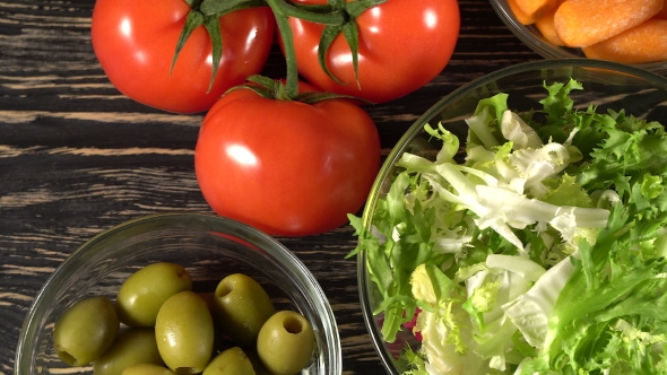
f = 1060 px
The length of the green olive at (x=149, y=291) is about 29 mm.
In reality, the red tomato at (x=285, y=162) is 66 mm wide.
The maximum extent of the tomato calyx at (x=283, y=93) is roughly 50 mm.
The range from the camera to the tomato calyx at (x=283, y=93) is 390 mm.
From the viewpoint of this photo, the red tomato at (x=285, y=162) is 379 mm away.
